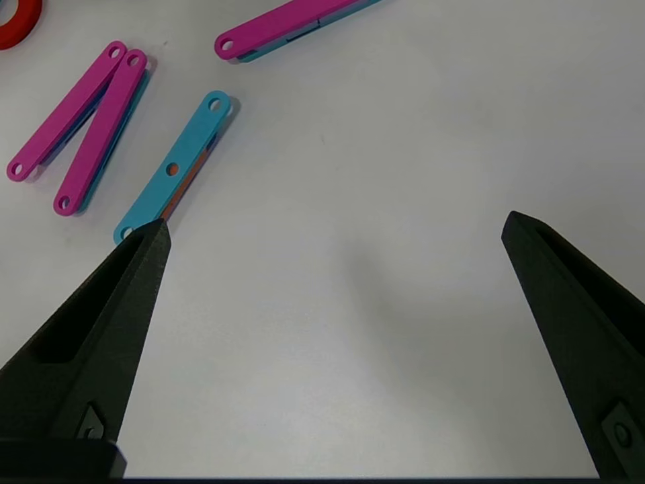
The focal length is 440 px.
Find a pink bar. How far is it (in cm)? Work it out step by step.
Position in the image: (130, 71)
Endpoints: (61, 214), (140, 50)
Apparent size = sqrt((140 - 61)^2 + (214 - 50)^2) = 182 px
True size: about 12.8 cm
Depth = focal length * true size / apparent size = 440 * 12.8 / 182 = 30.9 cm
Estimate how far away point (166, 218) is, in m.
0.284
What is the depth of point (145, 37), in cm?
32.9
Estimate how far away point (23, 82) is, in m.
0.356
